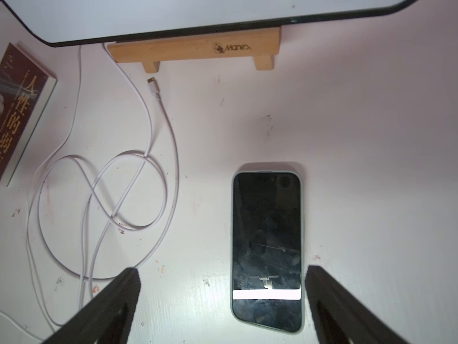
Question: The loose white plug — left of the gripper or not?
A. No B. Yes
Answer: B

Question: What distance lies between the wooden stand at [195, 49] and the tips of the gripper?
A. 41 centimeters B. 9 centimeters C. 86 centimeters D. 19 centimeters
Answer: D

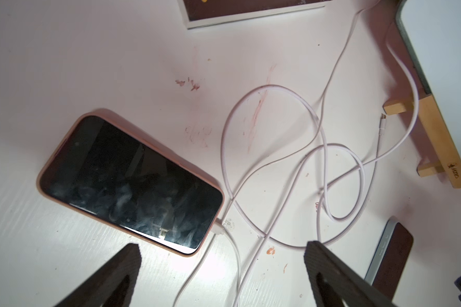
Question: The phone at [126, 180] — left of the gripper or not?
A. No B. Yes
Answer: B

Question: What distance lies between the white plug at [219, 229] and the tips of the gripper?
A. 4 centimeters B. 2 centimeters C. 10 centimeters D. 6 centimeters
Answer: C

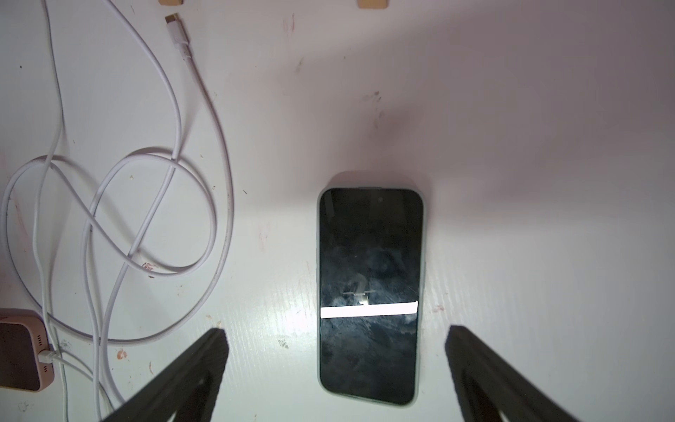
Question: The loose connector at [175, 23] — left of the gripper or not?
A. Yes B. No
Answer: A

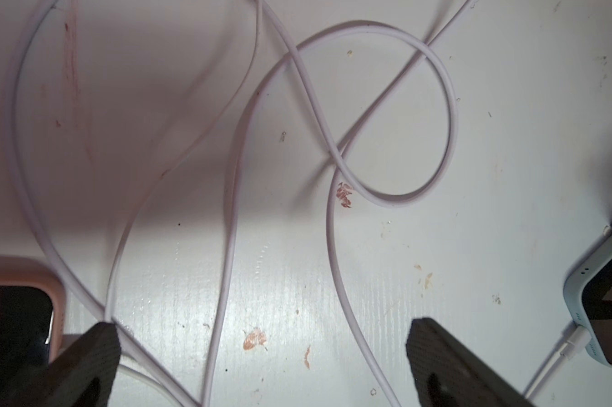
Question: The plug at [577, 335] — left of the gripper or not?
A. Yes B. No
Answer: B

